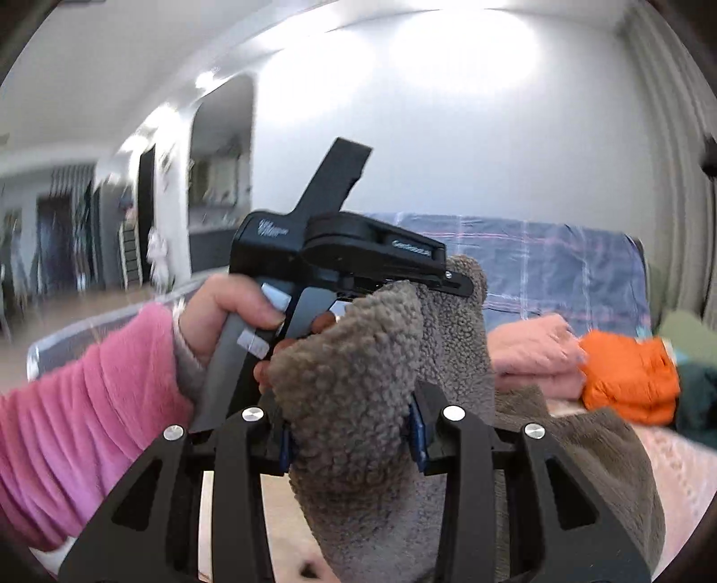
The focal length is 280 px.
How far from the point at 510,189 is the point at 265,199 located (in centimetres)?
163.7

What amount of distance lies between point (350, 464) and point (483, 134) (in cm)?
158.8

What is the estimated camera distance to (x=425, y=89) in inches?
50.02

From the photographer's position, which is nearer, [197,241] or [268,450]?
[268,450]

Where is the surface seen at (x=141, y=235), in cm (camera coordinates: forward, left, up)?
(302.6, 310.1, 80.6)

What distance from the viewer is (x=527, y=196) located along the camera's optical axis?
1157mm

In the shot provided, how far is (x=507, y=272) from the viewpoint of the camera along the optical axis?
1.080 metres

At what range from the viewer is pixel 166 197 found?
272.8cm

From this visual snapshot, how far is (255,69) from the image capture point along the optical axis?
1760mm

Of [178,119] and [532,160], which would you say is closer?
[532,160]

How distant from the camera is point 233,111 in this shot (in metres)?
2.036

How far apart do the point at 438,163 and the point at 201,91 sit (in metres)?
2.781

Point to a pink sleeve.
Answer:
(90,403)

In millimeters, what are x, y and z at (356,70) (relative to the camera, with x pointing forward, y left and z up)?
(1418, 7, 1479)

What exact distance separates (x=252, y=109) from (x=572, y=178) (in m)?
2.444

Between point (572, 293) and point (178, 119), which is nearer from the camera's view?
point (572, 293)

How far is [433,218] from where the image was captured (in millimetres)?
1295

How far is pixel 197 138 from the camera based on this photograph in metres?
2.313
